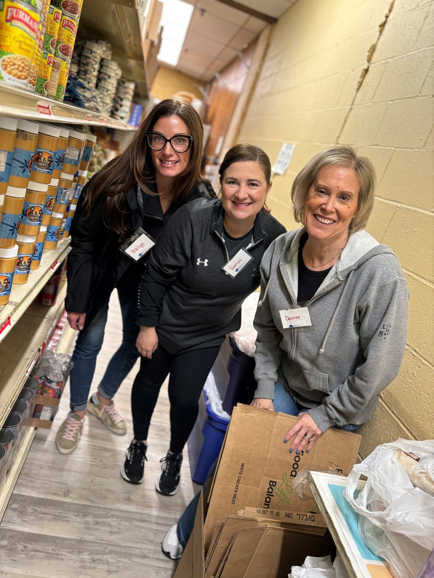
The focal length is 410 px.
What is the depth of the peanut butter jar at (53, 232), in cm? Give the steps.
Opposite edges: (57, 212), (50, 249)
True size: about 15.6 cm
Apparent size = sqrt((57 - 50)^2 + (249 - 212)^2) = 38 px
Distance = focal length * true size / apparent size = 410 * 15.6 / 38 = 168.3 cm
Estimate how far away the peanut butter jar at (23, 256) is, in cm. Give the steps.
Opposite edges: (26, 235), (21, 284)
True size: about 15.3 cm
Apparent size = sqrt((26 - 21)^2 + (284 - 235)^2) = 49 px
Distance = focal length * true size / apparent size = 410 * 15.3 / 49 = 128.0 cm
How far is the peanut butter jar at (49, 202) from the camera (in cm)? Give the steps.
Opposite edges: (54, 178), (45, 225)
True size: about 17.4 cm
Apparent size = sqrt((54 - 45)^2 + (225 - 178)^2) = 48 px
Distance = focal length * true size / apparent size = 410 * 17.4 / 48 = 148.6 cm
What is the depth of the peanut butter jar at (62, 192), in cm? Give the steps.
Opposite edges: (67, 172), (58, 212)
True size: about 16.6 cm
Apparent size = sqrt((67 - 58)^2 + (212 - 172)^2) = 41 px
Distance = focal length * true size / apparent size = 410 * 16.6 / 41 = 166.0 cm
